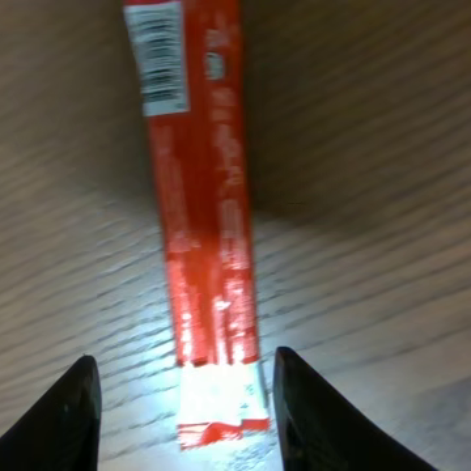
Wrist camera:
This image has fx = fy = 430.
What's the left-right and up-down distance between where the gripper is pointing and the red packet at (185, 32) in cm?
0.2 right, 7.3 up
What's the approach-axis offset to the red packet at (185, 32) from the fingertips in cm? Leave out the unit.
5.8
